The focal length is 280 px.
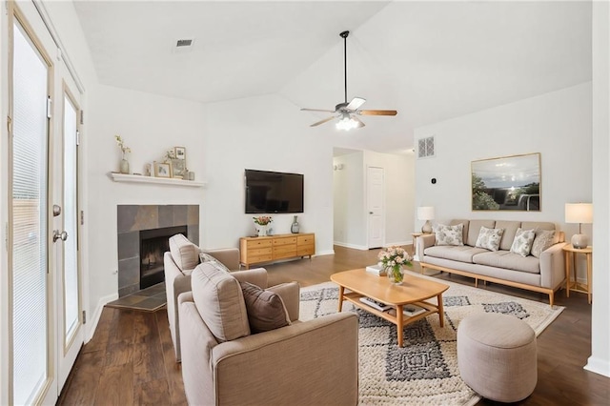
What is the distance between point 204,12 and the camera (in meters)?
2.50

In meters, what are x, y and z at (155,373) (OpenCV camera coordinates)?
(-1.08, 1.23, 2.04)

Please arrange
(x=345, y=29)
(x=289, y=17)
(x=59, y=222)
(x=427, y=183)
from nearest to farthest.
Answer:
(x=59, y=222) < (x=289, y=17) < (x=345, y=29) < (x=427, y=183)

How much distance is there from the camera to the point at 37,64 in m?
1.49

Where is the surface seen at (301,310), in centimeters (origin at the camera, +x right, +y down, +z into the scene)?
(-4, 121, 315)

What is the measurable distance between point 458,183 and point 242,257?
4236 mm

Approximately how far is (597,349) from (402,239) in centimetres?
624

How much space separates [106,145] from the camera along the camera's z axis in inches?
146

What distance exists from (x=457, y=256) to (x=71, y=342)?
454 cm

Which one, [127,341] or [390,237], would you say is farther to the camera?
[390,237]

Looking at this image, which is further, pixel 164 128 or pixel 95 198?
pixel 164 128

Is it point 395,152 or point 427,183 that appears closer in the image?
point 427,183

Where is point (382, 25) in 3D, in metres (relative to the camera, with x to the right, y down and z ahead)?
(0.98, -2.24, 3.54)

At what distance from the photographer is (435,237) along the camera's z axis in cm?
488

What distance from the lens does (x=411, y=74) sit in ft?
14.3

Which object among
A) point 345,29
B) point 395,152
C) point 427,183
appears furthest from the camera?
point 395,152

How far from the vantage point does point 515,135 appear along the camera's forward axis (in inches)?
179

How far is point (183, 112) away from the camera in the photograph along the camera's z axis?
4492 mm

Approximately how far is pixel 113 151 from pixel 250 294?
3.49 meters

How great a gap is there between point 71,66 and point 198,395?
7.89 feet

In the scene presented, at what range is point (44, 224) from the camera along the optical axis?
1572 mm

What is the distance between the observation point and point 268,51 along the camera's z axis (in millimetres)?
3629

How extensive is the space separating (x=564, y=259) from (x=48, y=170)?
5361mm
